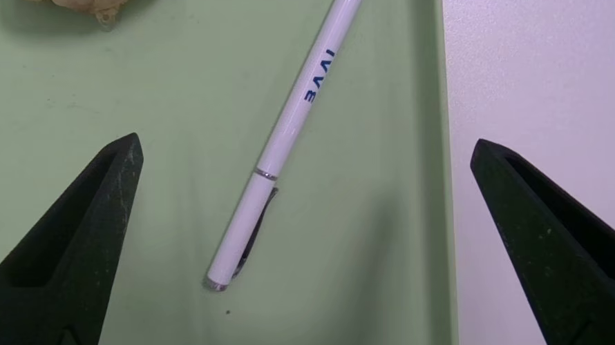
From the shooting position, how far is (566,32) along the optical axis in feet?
0.58

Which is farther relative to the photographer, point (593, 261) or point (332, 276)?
point (332, 276)

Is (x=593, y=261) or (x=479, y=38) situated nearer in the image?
(x=593, y=261)

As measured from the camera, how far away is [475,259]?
183 mm

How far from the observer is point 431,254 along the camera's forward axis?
0.585 feet

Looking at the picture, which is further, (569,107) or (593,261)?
(569,107)

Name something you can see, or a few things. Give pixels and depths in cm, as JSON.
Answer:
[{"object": "white table", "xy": [580, 51], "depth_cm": 17.8}, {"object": "white pen", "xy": [293, 119], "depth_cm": 16.3}]

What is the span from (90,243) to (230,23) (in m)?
0.11

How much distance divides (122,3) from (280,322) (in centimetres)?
13.3

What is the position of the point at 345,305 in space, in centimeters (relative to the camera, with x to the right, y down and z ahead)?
(1.4, 5.2, 17.8)

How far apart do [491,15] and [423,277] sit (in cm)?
10.4

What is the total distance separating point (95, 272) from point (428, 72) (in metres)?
0.14

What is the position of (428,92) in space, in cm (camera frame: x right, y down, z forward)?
(4.5, -3.0, 17.1)

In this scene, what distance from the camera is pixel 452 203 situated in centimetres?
17.5

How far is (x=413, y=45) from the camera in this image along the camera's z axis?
0.17 m

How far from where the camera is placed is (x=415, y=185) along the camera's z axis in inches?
6.90

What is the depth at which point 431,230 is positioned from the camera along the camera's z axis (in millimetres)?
177

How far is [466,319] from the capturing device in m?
0.18
